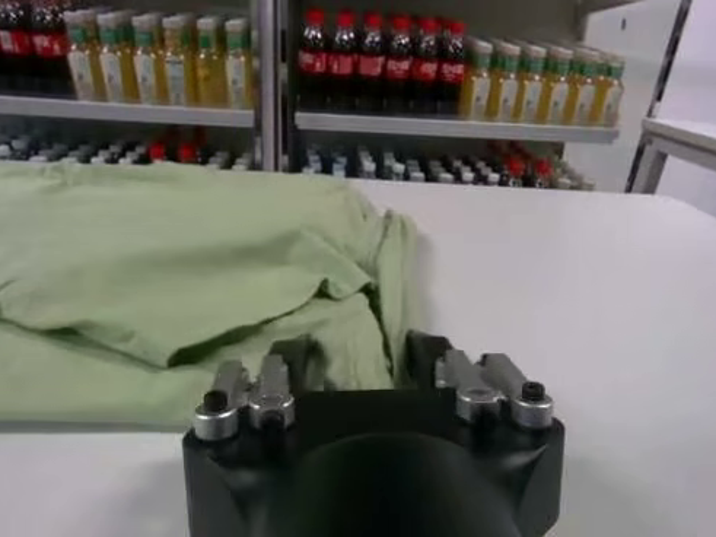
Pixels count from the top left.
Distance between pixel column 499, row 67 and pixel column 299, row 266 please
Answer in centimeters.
111.3
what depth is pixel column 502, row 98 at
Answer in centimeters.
122.5
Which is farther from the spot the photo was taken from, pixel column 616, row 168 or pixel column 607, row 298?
pixel column 616, row 168
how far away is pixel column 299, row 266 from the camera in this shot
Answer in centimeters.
29.8
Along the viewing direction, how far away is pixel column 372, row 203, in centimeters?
43.6
